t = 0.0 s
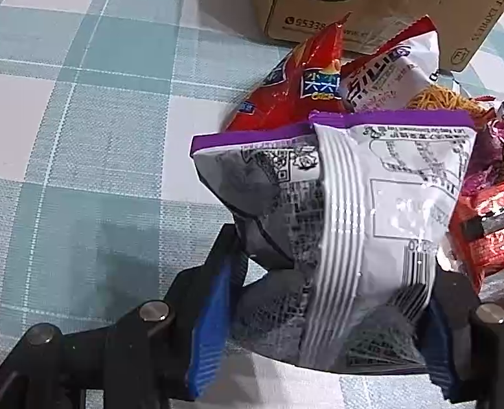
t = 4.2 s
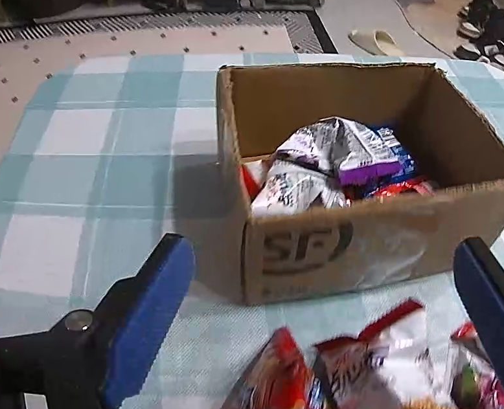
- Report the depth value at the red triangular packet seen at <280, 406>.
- 0.223 m
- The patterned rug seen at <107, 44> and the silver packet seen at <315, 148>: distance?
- 1.497 m
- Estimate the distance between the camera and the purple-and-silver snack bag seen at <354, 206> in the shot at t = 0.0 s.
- 0.089 m
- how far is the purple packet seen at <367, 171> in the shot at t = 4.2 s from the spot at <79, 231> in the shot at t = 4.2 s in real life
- 0.280 m
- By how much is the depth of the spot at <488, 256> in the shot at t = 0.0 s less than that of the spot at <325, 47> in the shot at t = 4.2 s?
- 1.347 m
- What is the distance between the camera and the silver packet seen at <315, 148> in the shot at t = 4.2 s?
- 0.356 m
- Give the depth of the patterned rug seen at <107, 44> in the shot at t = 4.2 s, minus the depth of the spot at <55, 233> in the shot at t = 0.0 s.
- 1.338 m
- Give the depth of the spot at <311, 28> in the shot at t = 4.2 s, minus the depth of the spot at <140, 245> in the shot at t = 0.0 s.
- 1.476 m
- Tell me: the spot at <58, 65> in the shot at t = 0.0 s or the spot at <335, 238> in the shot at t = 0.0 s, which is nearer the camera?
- The spot at <335, 238> in the shot at t = 0.0 s
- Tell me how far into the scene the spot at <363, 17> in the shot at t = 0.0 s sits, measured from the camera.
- 0.311 m
